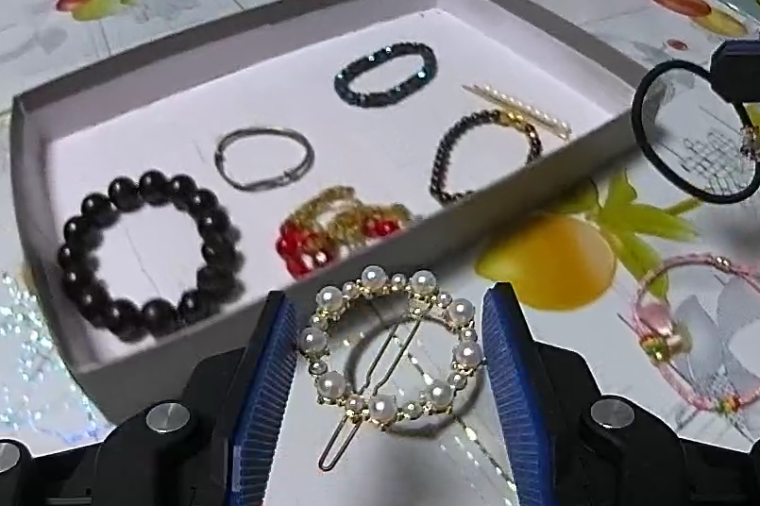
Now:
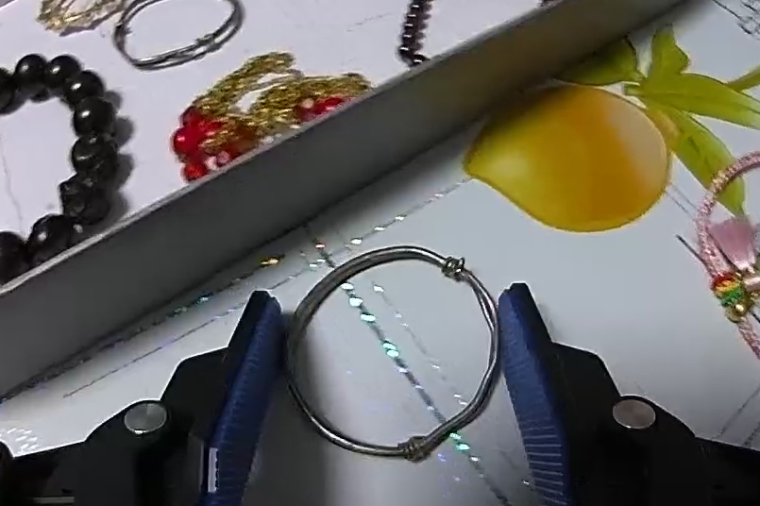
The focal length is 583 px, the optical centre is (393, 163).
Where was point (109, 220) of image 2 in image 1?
[234, 296]
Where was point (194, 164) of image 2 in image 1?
[295, 263]
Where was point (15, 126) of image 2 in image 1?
[138, 222]
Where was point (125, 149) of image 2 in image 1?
[238, 248]
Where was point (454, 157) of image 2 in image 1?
[469, 262]
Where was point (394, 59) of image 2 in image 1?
[427, 194]
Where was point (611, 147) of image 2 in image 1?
[574, 257]
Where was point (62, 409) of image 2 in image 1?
hidden
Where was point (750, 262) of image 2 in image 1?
[669, 329]
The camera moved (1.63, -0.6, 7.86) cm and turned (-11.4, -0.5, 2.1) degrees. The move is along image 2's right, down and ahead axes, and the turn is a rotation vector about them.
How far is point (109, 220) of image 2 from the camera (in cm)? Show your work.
Same point in image 1: (234, 296)
Lens distortion: too large to triangulate
Estimated depth ≈ 14.2 cm
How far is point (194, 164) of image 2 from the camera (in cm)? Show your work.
Same point in image 1: (295, 263)
Lens distortion: too large to triangulate
Estimated depth ≈ 14.9 cm
